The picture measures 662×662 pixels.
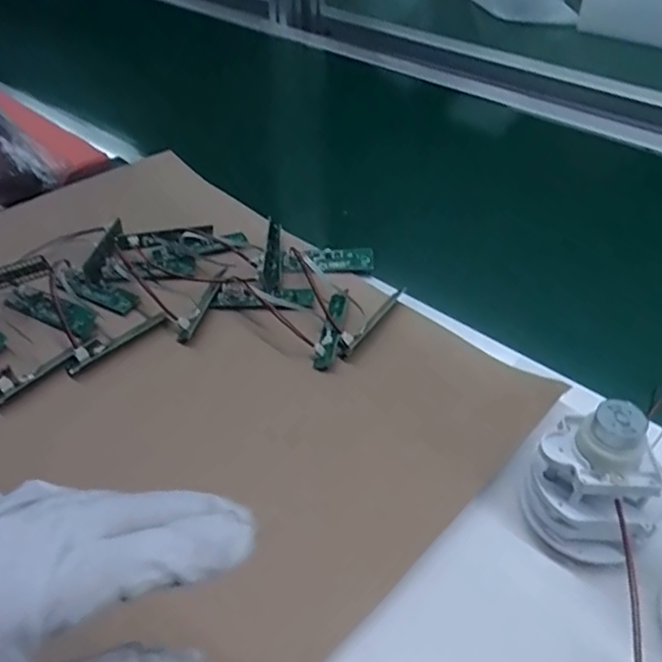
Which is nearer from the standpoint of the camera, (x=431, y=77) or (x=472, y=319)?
(x=431, y=77)

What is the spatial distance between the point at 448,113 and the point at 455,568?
1173 millimetres

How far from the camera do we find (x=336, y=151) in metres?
1.302

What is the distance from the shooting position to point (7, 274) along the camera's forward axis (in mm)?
463

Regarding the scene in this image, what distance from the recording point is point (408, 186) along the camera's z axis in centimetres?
136.0

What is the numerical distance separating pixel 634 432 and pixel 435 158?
3.756 feet

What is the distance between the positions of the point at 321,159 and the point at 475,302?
0.519 metres

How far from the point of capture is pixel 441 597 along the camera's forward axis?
0.992 feet

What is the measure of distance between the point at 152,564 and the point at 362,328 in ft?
0.949

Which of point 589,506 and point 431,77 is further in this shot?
point 431,77

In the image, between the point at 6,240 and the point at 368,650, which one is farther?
the point at 6,240

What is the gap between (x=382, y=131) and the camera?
4.324 ft

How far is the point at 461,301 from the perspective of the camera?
4.877 feet

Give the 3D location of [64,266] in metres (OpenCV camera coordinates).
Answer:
(-0.213, -0.052, 0.481)

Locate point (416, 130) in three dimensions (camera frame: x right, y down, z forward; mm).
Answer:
(189, -443, 1328)

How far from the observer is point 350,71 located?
125.3cm

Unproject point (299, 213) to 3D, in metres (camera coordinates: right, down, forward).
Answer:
(-0.068, -0.251, 1.282)

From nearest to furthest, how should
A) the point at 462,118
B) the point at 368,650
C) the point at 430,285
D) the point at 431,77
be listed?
the point at 368,650 < the point at 431,77 < the point at 462,118 < the point at 430,285

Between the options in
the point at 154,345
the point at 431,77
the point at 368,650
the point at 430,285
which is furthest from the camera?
the point at 430,285

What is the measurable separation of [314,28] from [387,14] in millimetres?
324

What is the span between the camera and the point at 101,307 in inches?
18.70

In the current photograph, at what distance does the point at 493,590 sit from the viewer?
12.13 inches

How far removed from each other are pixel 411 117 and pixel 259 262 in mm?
959
